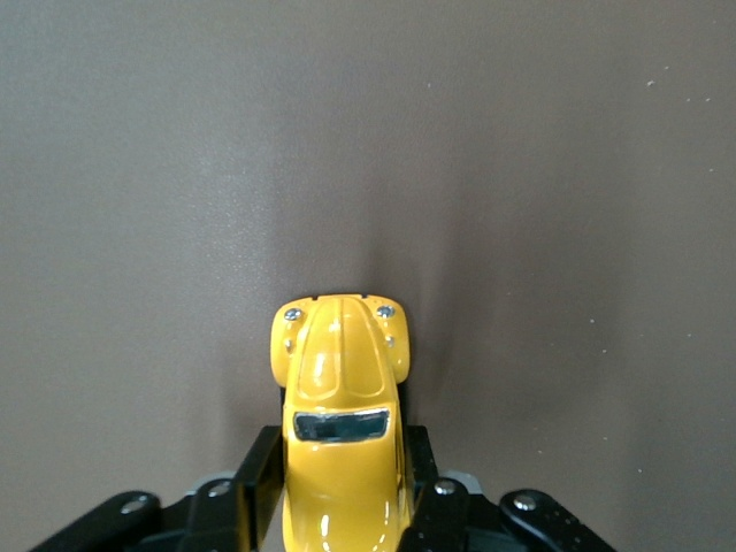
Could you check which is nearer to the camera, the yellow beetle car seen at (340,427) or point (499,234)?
The yellow beetle car seen at (340,427).

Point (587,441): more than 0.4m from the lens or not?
Nope.

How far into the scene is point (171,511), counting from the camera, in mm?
115mm.

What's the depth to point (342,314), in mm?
146mm.

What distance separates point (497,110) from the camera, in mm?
164mm.

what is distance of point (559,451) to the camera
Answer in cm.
17.8cm.

